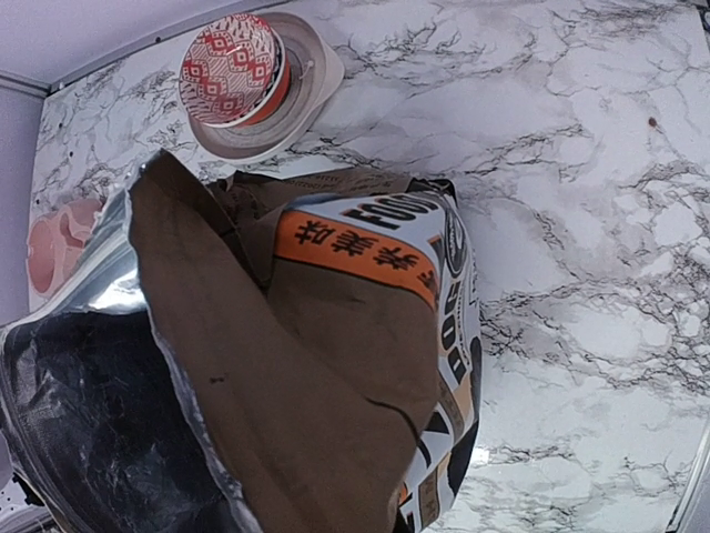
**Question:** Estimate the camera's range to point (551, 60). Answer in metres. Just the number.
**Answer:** 0.300

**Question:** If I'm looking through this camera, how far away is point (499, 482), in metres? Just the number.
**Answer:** 0.325

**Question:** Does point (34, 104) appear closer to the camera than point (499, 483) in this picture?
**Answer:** No.

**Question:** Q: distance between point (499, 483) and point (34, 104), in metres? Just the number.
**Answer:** 1.066

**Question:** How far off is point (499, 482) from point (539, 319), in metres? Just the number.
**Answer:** 0.174

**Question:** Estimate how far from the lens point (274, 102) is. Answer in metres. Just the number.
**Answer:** 0.346

